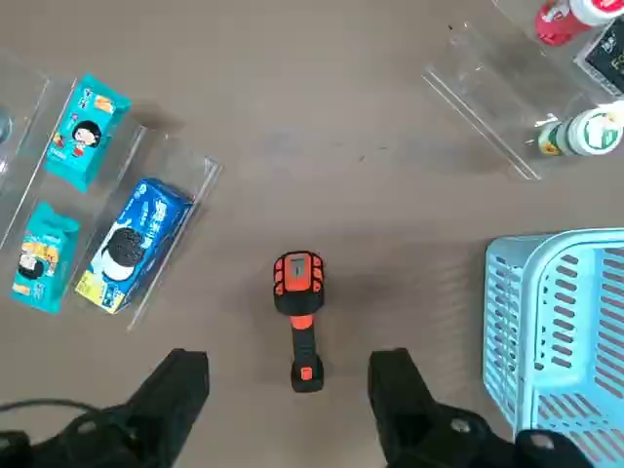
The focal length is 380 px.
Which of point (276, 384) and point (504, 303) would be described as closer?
point (504, 303)

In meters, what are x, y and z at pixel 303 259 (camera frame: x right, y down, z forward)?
(-0.016, 0.031, 0.537)

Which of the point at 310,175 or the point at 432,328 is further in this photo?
the point at 432,328

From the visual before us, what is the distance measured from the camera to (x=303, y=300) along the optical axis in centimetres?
49.2

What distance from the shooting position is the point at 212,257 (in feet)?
1.880

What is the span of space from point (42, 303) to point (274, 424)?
38.9cm

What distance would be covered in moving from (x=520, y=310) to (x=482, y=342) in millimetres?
204

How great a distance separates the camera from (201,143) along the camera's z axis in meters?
0.544

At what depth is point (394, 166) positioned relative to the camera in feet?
1.814

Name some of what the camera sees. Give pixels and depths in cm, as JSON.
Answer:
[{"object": "scanner", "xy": [298, 314], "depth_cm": 49.7}]

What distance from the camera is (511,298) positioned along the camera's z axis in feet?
1.570

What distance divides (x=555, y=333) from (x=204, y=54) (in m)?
0.684

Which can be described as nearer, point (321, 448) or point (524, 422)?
point (524, 422)

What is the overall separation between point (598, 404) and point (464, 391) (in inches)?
7.47

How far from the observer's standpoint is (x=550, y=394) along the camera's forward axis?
0.599 meters

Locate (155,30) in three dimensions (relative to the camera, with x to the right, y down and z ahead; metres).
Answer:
(-0.221, -0.288, 0.518)

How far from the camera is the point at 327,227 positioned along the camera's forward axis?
1.860 ft

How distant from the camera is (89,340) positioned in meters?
0.593
